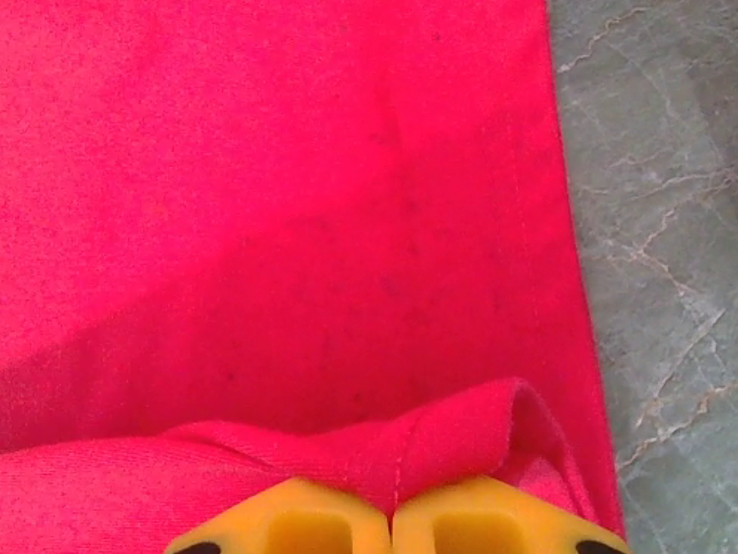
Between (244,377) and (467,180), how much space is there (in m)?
0.085

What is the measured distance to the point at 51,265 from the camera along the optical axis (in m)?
0.186

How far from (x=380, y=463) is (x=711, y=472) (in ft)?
0.336

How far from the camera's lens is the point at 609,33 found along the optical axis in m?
0.143

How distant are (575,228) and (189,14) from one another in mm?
128

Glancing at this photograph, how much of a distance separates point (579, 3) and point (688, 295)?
79 mm

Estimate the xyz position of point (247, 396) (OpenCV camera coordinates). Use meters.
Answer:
(-0.035, 0.035, 0.171)

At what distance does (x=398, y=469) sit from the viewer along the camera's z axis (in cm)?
8.2

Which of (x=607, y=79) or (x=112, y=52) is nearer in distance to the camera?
(x=607, y=79)

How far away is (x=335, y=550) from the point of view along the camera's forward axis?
0.073 metres

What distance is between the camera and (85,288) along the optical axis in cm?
18.3

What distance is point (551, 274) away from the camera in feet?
0.487

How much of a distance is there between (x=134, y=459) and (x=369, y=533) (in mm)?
88

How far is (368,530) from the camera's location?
2.66 inches

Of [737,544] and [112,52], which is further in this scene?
[112,52]

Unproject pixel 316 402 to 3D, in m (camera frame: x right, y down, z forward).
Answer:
(-0.015, 0.035, 0.165)

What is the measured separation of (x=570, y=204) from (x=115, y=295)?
0.446 ft

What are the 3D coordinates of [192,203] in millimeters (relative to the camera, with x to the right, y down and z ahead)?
(-52, -22, 175)

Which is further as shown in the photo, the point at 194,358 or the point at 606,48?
the point at 194,358

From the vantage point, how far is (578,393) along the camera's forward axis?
0.146 m

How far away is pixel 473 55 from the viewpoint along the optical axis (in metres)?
0.152
